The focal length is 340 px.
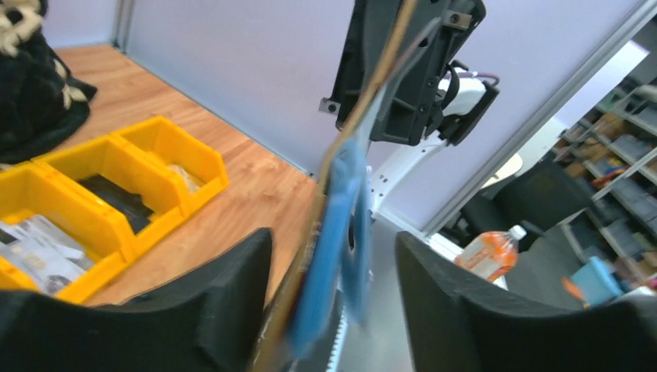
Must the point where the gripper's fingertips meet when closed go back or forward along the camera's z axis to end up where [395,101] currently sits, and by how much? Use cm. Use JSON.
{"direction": "forward", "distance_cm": 7.1}

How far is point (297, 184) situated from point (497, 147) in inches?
19.70

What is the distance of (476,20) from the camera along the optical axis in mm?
288

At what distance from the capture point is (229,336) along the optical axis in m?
0.087

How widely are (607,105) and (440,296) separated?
720.3 cm

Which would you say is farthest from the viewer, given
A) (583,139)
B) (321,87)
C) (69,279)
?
(583,139)

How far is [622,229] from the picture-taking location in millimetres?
4105

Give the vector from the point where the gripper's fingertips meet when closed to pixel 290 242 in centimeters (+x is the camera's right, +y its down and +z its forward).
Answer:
(-8.9, 9.0, 52.9)

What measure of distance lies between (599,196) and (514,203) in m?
3.090

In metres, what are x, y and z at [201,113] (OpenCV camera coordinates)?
(-0.341, -0.194, 0.852)

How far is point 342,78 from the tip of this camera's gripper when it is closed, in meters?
0.136

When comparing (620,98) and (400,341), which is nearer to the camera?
(400,341)

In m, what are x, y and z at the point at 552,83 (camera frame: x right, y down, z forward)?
(0.479, -0.234, 0.729)

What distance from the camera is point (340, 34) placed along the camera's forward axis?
0.797m

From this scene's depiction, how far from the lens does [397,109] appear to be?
0.225 m

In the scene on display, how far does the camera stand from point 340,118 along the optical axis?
0.239 m

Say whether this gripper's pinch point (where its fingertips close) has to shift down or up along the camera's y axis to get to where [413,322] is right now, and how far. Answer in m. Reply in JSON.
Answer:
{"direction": "down", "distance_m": 0.025}

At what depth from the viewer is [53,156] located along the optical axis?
0.457 metres

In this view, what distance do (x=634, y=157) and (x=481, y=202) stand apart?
3560mm

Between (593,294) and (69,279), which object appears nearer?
(69,279)

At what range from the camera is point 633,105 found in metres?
5.018

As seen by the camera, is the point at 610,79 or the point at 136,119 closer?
the point at 136,119

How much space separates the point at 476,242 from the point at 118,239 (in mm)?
777

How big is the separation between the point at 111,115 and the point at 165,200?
0.919 ft

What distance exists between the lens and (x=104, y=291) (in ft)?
1.437

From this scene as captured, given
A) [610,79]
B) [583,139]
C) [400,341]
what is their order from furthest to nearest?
[583,139], [610,79], [400,341]

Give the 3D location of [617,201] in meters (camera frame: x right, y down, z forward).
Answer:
(3.767, 0.155, 4.392)
